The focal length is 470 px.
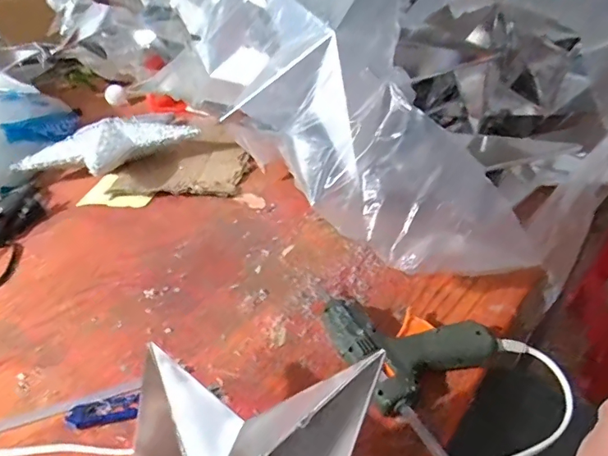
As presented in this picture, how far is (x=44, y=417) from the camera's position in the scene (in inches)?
14.87

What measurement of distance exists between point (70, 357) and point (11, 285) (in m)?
0.140

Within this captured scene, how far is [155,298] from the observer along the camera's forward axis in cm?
47.5

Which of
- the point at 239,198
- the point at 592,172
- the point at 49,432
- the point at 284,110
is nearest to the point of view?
the point at 49,432

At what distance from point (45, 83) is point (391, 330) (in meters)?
0.878

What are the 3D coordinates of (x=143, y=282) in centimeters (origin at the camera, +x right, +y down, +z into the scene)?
(-16.8, 5.7, 49.5)

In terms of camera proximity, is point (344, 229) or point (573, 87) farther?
point (573, 87)

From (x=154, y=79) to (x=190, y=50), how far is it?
4.91 inches

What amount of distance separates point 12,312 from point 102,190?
217 millimetres

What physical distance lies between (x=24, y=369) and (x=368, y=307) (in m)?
0.313

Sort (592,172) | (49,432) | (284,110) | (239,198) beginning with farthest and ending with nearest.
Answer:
1. (239,198)
2. (592,172)
3. (284,110)
4. (49,432)

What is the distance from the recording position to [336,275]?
0.485 meters

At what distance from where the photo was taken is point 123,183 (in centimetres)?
64.2

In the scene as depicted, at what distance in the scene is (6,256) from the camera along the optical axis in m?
0.545

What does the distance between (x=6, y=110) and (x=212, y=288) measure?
454 millimetres

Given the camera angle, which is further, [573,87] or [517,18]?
[573,87]

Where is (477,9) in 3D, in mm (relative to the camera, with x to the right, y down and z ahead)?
(166, -210, 456)

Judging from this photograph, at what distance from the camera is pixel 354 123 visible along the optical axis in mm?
423

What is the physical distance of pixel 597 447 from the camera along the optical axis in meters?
0.205

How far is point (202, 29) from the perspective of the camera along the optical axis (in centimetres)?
53.8

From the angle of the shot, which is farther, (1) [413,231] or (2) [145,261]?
(2) [145,261]

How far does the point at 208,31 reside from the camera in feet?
1.740

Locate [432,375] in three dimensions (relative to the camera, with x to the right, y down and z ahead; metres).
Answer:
(0.103, 0.118, 0.381)
